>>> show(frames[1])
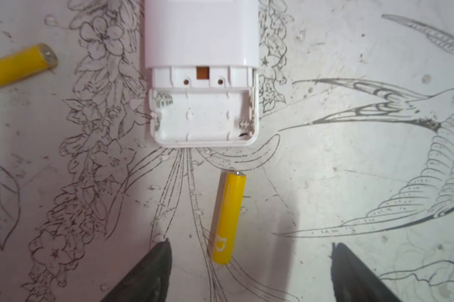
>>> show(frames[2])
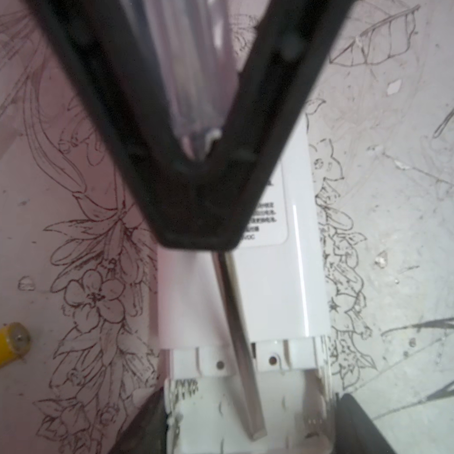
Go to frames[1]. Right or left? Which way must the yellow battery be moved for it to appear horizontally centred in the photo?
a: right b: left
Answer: a
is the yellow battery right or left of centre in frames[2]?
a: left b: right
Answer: a
